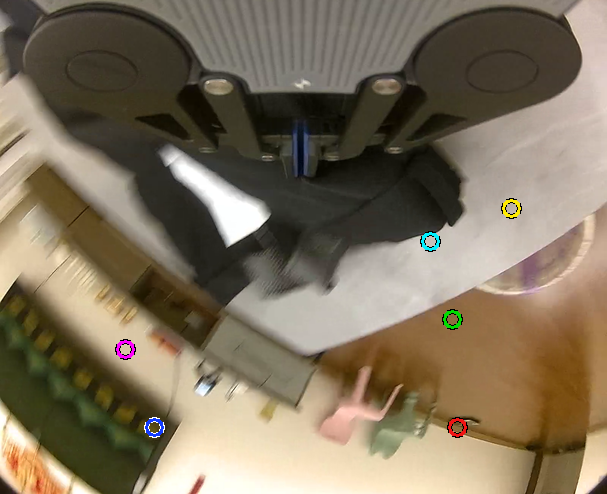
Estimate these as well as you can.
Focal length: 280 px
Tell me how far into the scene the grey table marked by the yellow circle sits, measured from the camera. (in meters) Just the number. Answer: 0.18
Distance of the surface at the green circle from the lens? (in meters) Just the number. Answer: 1.10
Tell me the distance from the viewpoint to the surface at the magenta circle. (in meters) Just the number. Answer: 1.45
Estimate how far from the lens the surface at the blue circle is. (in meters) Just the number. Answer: 1.21
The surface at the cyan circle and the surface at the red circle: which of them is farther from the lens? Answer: surface at the red circle
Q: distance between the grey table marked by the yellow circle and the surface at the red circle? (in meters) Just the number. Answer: 3.13
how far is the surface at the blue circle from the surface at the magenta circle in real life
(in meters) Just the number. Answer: 0.53
